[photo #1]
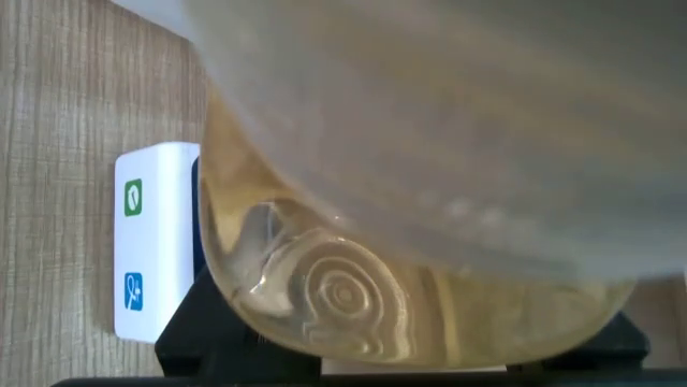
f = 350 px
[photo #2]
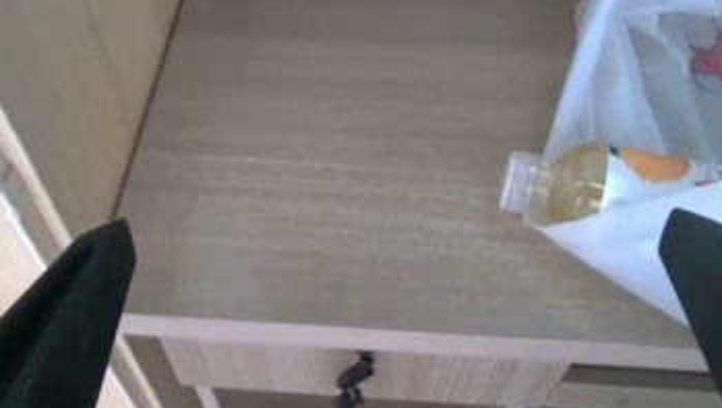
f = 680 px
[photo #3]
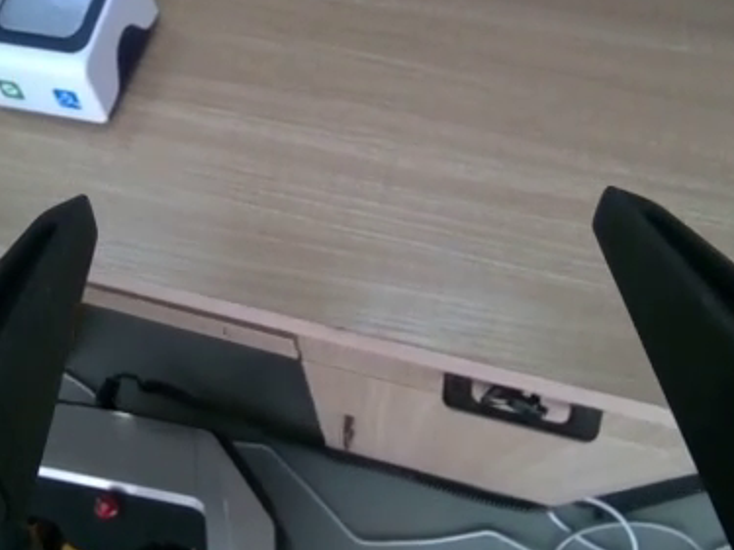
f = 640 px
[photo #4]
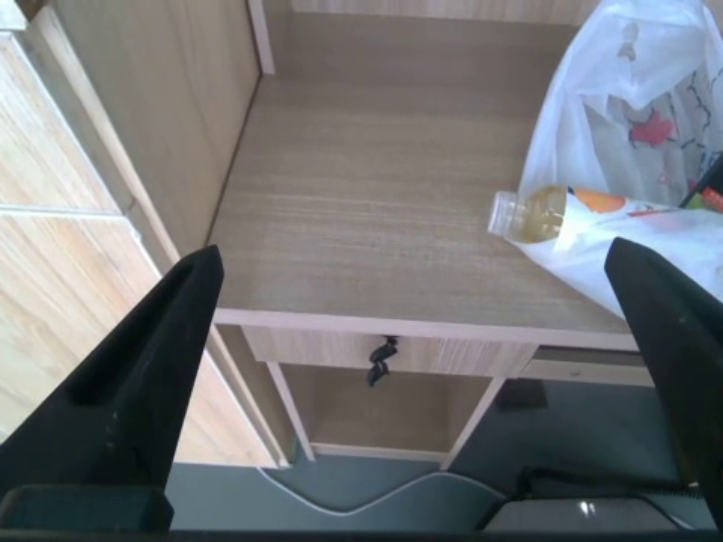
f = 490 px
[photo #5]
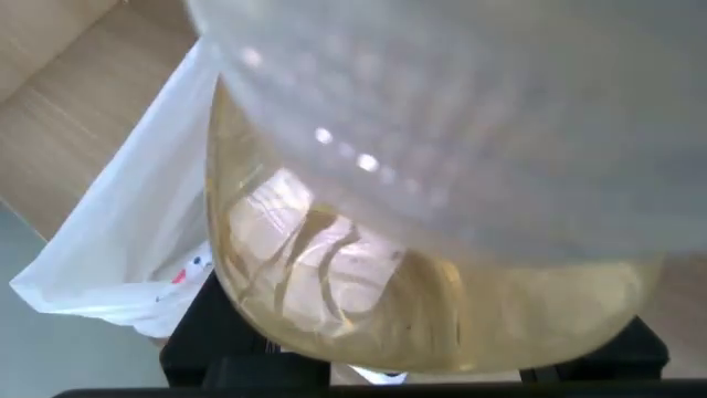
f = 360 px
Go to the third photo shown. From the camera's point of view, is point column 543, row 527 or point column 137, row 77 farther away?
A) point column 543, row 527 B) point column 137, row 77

A

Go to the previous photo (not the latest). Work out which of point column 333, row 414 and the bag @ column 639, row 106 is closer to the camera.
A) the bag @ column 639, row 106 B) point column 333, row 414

A

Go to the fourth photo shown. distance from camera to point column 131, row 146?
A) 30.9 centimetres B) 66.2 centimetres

A

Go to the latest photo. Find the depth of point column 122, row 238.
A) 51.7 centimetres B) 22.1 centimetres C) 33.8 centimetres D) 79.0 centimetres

C

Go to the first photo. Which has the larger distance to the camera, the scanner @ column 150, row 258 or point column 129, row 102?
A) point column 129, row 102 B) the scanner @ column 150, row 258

A

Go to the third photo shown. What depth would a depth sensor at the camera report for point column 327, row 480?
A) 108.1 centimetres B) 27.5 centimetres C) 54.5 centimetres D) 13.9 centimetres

A

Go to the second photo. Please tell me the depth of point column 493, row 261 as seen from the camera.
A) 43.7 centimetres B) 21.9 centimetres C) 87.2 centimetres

A

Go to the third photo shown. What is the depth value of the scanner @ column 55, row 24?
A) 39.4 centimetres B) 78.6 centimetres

A

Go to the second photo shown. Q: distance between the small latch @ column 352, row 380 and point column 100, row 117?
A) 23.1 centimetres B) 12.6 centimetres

A

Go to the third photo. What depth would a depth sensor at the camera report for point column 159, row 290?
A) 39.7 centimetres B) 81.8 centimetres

A

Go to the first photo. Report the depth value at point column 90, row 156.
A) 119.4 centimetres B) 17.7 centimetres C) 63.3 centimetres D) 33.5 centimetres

B

